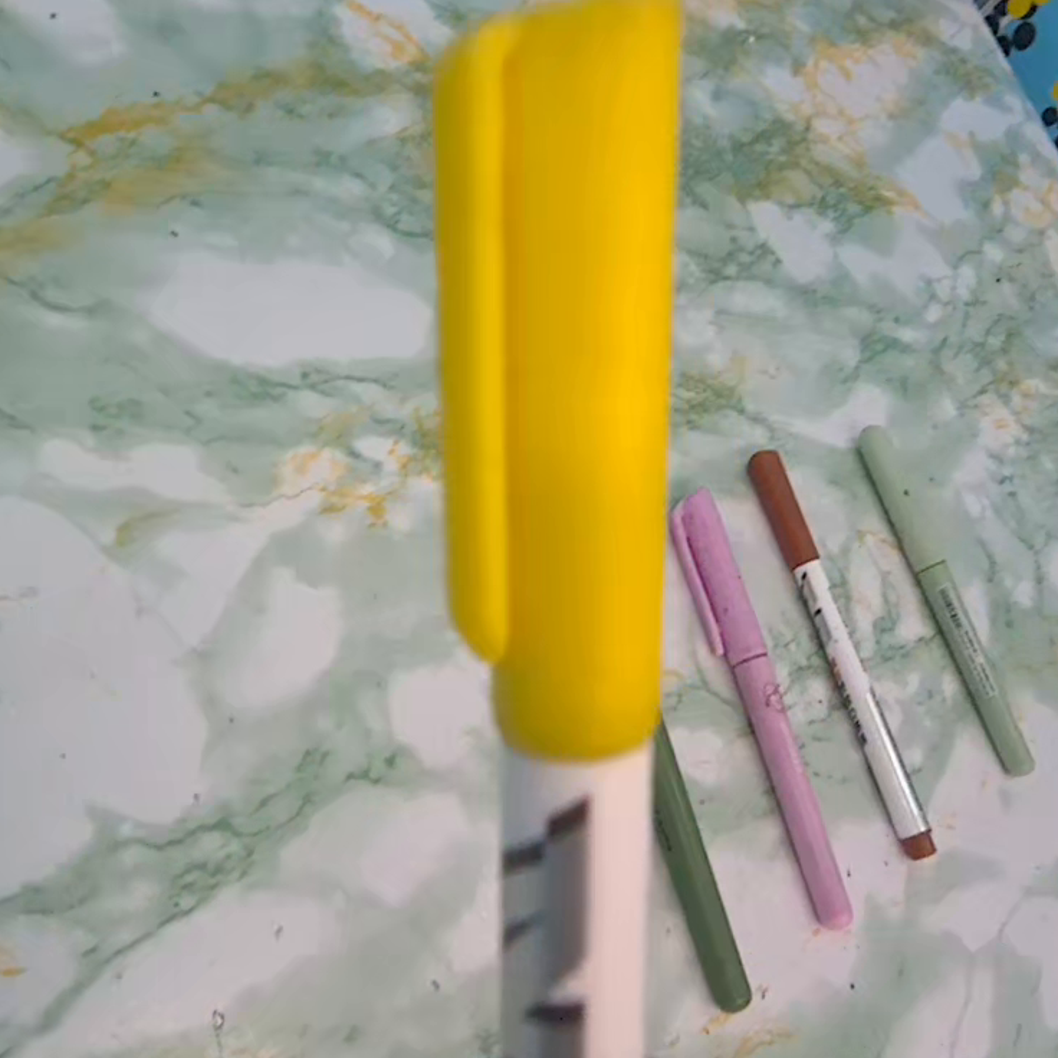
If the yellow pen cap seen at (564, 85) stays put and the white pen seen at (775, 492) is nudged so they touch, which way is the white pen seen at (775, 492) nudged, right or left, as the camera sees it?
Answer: left
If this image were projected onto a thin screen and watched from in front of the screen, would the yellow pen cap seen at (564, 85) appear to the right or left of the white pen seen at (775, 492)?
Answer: left
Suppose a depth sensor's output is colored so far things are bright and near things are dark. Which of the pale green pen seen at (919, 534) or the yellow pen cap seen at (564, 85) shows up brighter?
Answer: the pale green pen
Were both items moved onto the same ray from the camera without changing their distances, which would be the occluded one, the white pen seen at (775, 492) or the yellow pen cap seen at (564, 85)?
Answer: the white pen
